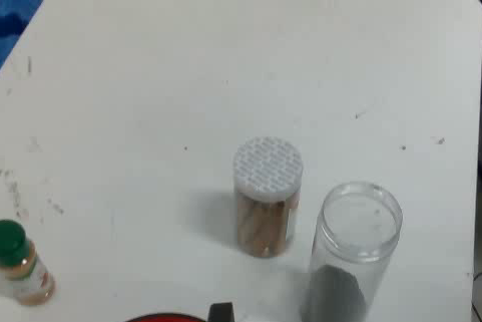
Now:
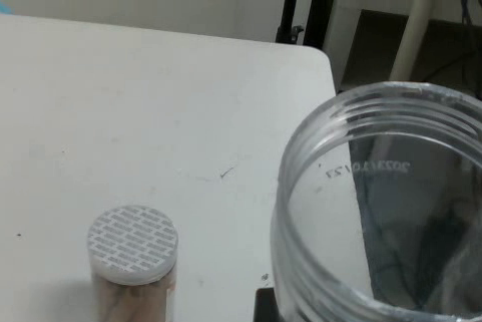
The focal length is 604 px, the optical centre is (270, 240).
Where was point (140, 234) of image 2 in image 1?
[274, 162]
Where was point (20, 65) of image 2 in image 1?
[202, 0]
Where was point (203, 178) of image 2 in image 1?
[340, 116]
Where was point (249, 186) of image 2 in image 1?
[380, 128]
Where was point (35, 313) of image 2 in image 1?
[190, 213]
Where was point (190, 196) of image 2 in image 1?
[326, 132]
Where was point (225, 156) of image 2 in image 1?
[364, 99]
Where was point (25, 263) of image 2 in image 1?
[187, 172]
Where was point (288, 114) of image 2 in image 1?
[431, 63]
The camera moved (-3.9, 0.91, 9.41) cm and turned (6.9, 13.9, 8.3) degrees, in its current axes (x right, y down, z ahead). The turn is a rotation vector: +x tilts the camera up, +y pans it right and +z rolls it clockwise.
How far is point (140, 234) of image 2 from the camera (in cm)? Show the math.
Same point in image 1: (274, 162)
Lens distortion: small
Corrected for the turn = (274, 162) rotated by (-6.9, -13.9, -8.3) degrees = (119, 245)
Parallax in x = 119 − 140 = -21 px
Pixels from centre = 119 − 270 = -151 px
Depth = (focal length × move right − pixels from centre × move ahead) ÷ parallax = (604 × (-3.9) − (-151) × 9.41) ÷ (-21) = (-2355.6 − (-1420.91)) ÷ (-21) = -934.69 ÷ (-21) = 44.5 cm
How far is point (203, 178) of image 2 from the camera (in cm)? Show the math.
Same point in image 1: (340, 116)
Lens distortion: small
Corrected for the turn = (340, 116) rotated by (-6.9, -13.9, -8.3) degrees = (180, 192)
Parallax in x = 180 − 203 = -23 px
Pixels from centre = 180 − 270 = -90 px
Depth = (focal length × move right − pixels from centre × move ahead) ÷ parallax = (604 × (-3.9) − (-90) × 9.41) ÷ (-23) = (-2355.6 − (-846.9)) ÷ (-23) = -1508.7 ÷ (-23) = 65.6 cm
